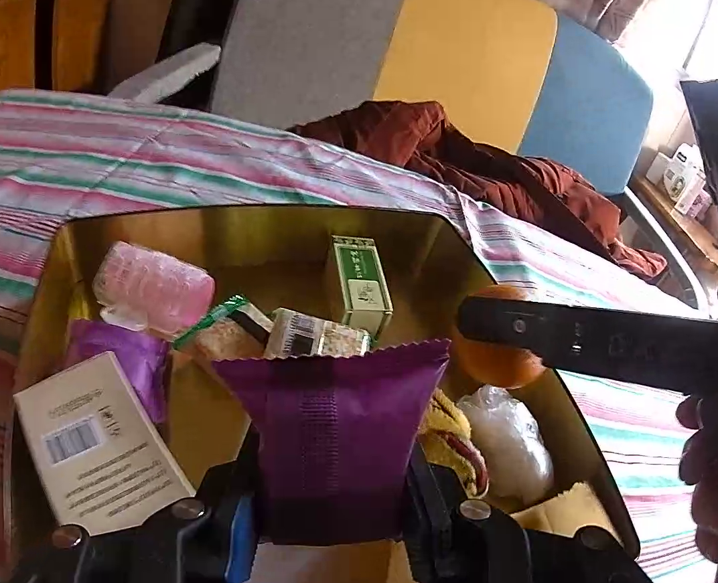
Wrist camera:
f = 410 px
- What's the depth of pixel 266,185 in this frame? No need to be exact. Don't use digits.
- Thirty-seven centimetres.
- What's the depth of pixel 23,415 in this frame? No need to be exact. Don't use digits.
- Twelve centimetres.
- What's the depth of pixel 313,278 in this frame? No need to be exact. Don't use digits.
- Thirty centimetres.
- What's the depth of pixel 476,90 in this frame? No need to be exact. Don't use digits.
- Eighty-seven centimetres.
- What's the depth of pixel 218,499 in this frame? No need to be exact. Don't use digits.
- Eight centimetres.
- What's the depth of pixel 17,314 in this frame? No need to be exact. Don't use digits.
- Twenty centimetres.
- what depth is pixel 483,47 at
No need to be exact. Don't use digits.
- Eighty-two centimetres.
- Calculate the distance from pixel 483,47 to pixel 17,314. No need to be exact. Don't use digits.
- One hundred centimetres.
